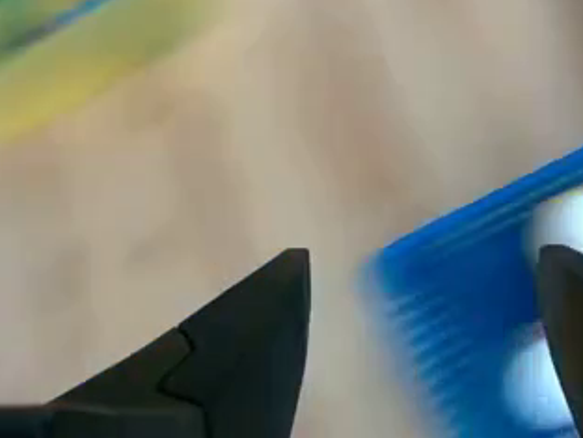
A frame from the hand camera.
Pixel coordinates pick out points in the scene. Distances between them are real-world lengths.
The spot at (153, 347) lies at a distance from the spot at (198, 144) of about 0.281 meters.
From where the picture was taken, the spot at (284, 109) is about 0.329 meters away.
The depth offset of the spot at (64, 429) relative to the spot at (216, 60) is -0.307 meters.
